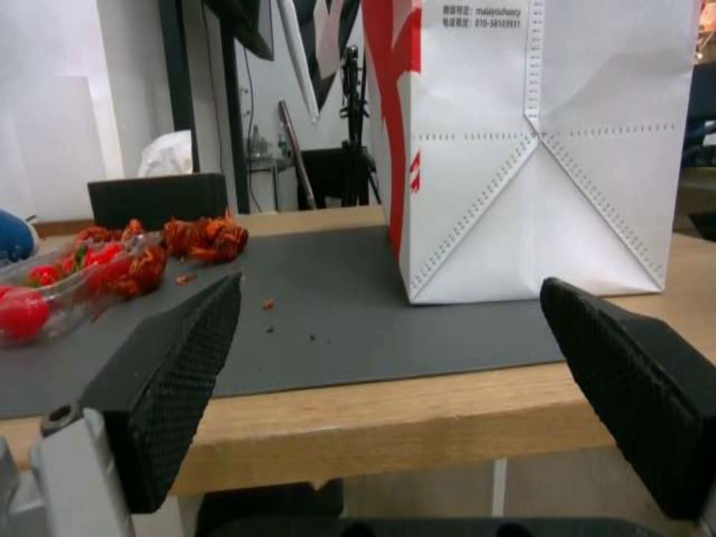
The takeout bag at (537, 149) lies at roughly 264 mm from the camera.
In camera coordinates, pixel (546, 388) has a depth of 185 mm.
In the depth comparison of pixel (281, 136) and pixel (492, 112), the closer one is pixel (492, 112).
